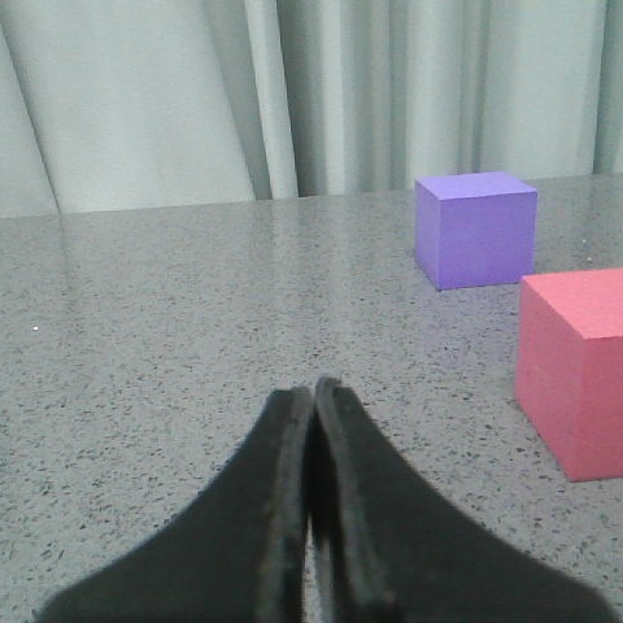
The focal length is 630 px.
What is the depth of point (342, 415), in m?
0.105
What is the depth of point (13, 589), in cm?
20.3
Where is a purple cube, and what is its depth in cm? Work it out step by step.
Location: (478, 217)
Opposite edges: (415, 230), (534, 230)
Size in the image = 534 - 415 = 119 px
True size ≈ 7.8 cm
Distance = focal length * true size / size in the image = 630 * 7.8 / 119 = 41.3 cm
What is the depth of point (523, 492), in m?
0.229
